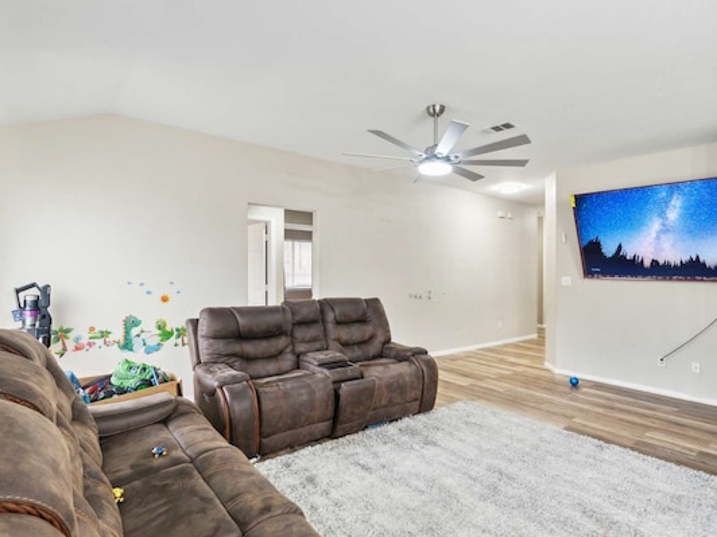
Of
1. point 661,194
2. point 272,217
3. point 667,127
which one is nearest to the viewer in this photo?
point 667,127

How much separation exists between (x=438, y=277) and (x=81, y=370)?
4553mm

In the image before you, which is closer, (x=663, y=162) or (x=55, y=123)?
(x=55, y=123)

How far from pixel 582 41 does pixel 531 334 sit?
6.45 m

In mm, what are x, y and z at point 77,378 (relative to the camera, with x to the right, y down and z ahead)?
(-2149, 846, 3129)

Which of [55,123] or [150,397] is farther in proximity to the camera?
[55,123]

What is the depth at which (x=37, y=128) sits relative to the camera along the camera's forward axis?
128 inches

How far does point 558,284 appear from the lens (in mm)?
5275

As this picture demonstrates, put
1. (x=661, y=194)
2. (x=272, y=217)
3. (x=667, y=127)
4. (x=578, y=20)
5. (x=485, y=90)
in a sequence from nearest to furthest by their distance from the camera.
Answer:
(x=578, y=20) → (x=485, y=90) → (x=667, y=127) → (x=661, y=194) → (x=272, y=217)

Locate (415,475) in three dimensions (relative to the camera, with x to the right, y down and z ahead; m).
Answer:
(0.37, 1.32, 2.56)

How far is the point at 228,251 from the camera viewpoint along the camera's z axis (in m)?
4.22

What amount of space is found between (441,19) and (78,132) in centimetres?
307

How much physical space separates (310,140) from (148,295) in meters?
2.17

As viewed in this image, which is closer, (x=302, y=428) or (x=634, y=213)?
(x=302, y=428)

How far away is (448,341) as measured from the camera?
629 centimetres

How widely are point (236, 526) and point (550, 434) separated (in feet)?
8.91

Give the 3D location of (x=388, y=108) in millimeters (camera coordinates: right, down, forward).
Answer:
(249, -1307, 3294)

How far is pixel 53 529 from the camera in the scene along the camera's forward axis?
649 mm

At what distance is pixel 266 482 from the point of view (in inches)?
63.7

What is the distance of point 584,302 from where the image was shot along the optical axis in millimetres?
4993

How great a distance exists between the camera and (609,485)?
2.44 meters

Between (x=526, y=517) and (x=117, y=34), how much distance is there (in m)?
3.40

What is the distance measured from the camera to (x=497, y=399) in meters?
4.10
